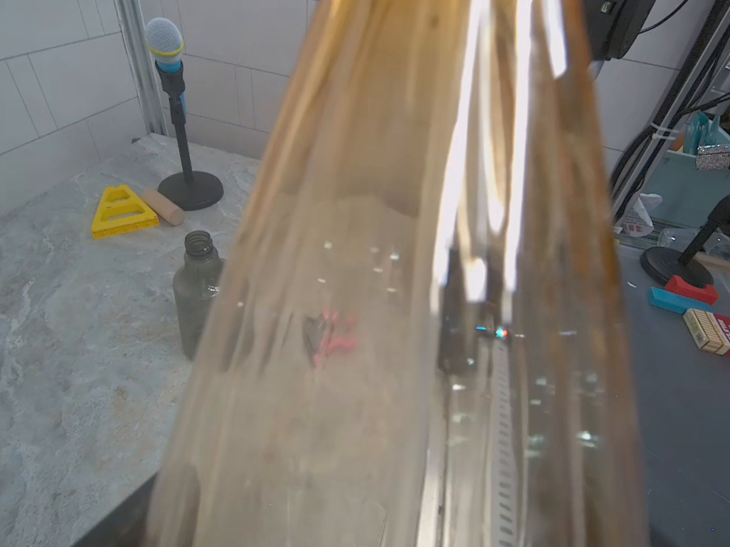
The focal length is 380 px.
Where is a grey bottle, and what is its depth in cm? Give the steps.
Pixel: (195, 280)
Endpoints: (180, 336), (209, 235)
Size in pixels = √((209 - 180)² + (336 - 235)²) = 105 px
True size ≈ 12.7 cm
Distance from the camera = focal length · true size / size in pixels = 380 · 12.7 / 105 = 46.0 cm
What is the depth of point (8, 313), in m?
0.472
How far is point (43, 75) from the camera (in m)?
0.657
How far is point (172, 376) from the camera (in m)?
0.440
